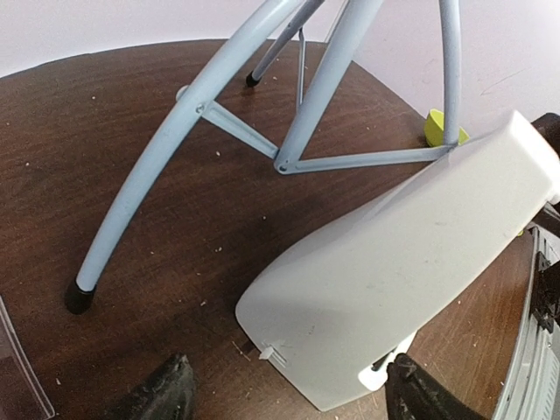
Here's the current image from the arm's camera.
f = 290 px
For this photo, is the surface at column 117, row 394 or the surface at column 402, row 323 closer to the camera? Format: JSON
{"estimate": "surface at column 402, row 323"}
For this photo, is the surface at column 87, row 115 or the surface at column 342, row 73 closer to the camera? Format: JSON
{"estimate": "surface at column 342, row 73"}
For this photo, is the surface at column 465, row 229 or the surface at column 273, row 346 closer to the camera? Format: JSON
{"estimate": "surface at column 465, row 229"}
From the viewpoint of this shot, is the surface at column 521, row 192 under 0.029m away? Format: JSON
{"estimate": false}
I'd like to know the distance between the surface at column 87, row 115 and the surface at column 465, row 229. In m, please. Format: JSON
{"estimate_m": 0.354}
